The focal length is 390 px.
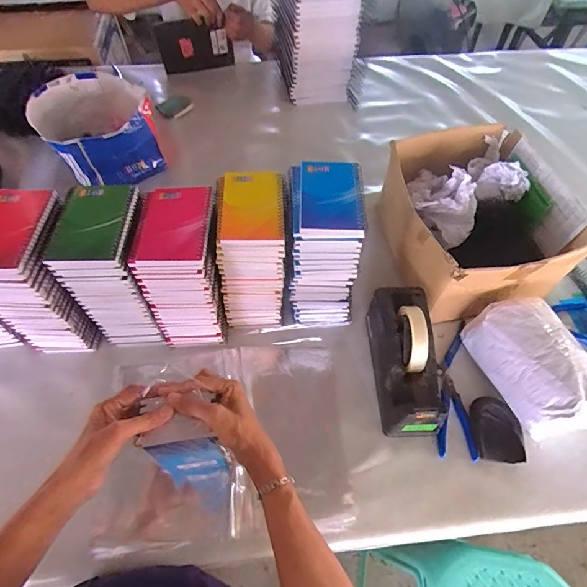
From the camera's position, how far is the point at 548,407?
0.495m

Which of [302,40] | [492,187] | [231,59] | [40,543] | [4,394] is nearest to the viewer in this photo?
[40,543]

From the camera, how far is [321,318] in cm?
63.9

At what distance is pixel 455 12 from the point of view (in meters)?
1.299

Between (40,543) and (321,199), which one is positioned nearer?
(40,543)

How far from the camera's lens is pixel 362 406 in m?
0.582

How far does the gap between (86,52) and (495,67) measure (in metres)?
1.062

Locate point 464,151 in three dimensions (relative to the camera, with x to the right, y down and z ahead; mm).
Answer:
(309, -256, 701)

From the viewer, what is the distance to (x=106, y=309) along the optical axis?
0.540 m

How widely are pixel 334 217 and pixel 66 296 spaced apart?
37.7 centimetres

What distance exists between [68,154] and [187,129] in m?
0.272

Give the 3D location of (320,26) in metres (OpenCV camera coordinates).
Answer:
(0.057, -0.563, 0.819)

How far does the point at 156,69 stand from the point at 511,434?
1083 millimetres

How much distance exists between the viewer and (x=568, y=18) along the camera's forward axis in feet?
4.934

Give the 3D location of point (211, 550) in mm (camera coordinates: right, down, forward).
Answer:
(-99, 312, 472)

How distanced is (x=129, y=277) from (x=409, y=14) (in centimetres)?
154.6

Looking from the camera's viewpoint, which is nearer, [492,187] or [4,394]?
[4,394]

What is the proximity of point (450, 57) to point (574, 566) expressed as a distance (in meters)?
1.453

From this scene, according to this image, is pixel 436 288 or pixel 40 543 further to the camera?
pixel 436 288

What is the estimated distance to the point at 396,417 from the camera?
1.652 feet

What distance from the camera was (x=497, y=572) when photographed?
26.50 inches

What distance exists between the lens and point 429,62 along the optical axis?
41.41 inches

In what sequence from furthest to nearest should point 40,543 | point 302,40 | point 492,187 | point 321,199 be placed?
1. point 302,40
2. point 492,187
3. point 321,199
4. point 40,543
